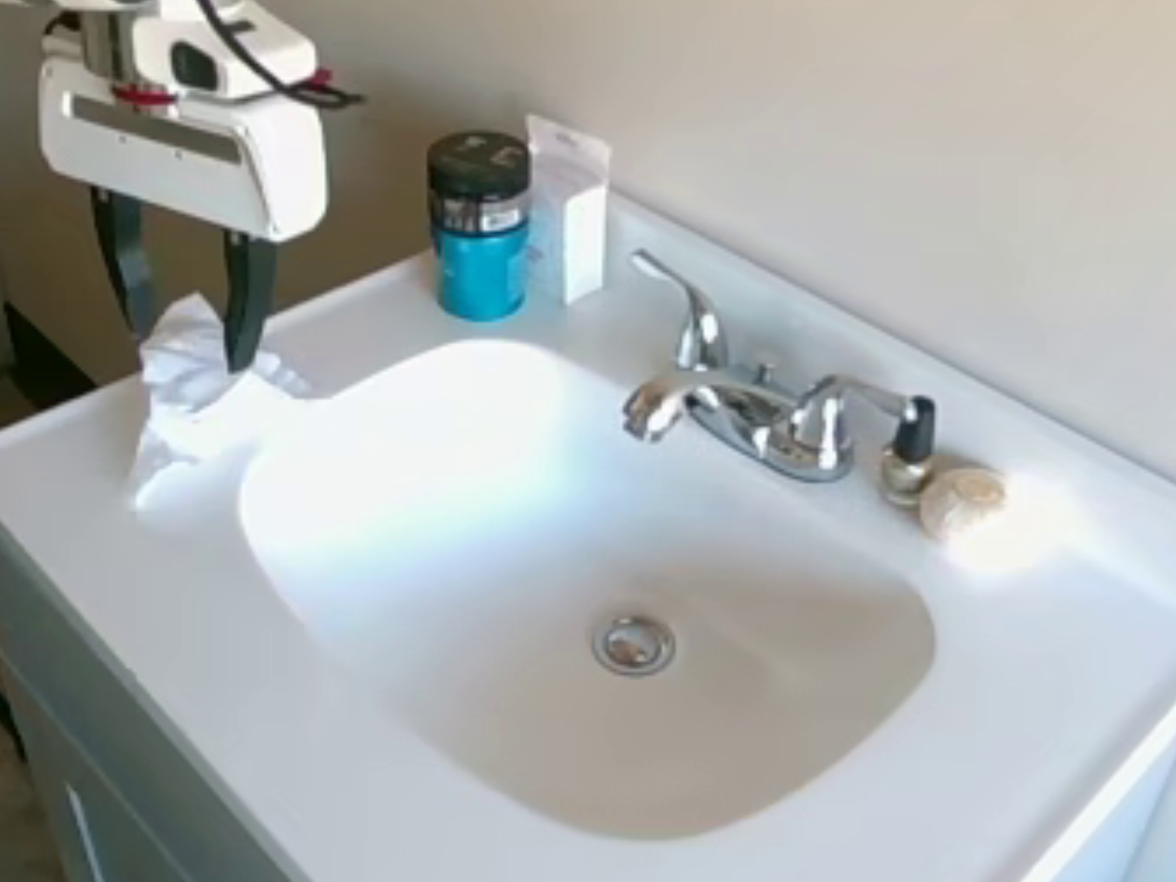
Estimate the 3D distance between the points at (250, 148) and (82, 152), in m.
0.150
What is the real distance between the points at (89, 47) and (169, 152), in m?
0.069
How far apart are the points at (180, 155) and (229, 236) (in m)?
0.051
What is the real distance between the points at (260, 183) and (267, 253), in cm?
6.9
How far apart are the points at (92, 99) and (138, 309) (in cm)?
13.2
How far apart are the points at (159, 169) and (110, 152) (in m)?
0.041
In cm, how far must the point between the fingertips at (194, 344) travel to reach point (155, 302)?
4.3
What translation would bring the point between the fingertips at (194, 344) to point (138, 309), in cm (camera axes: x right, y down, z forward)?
-3.7, -2.1, 0.8
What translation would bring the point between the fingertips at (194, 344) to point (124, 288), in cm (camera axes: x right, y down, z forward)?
-4.3, -3.4, 0.3
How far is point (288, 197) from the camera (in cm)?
73.4
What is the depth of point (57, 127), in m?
0.815
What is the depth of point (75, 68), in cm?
78.8
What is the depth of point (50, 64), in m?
0.799
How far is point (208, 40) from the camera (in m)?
0.714
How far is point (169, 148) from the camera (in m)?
0.765
